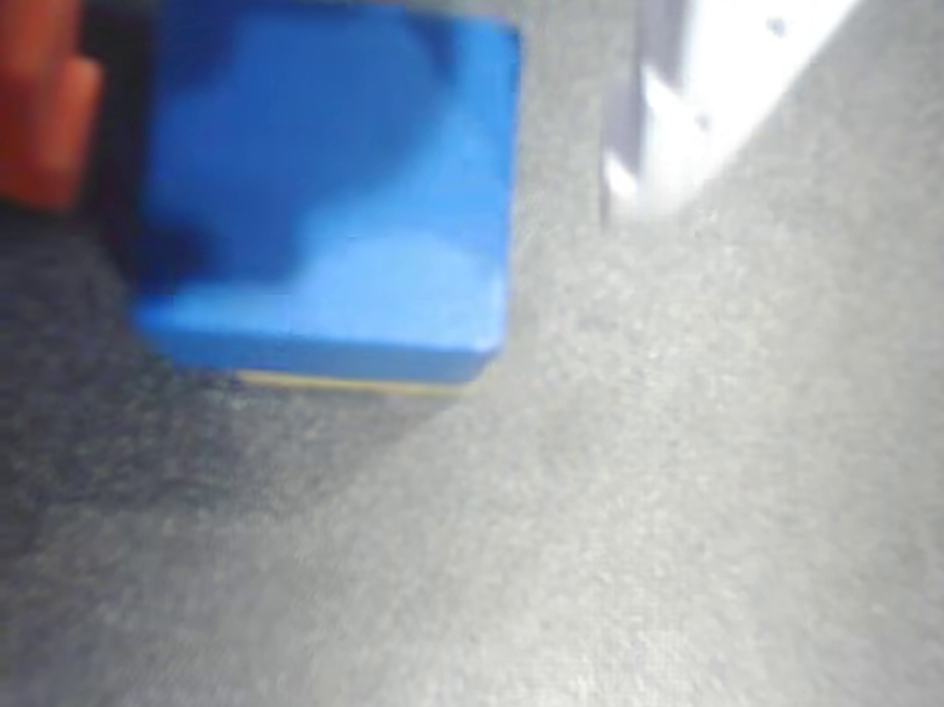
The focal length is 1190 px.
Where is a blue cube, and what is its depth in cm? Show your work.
Location: (331, 174)
Edge pixels: (149, 169), (511, 206)
Size in the image = √((511 - 149)² + (206 - 169)²) = 364 px
Real size ≈ 3.1 cm
Distance from the camera = focal length · real size / size in the image = 1190 · 3.1 / 364 = 10.1 cm
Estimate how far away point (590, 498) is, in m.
0.162
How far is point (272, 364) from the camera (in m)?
0.123
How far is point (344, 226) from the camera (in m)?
0.101
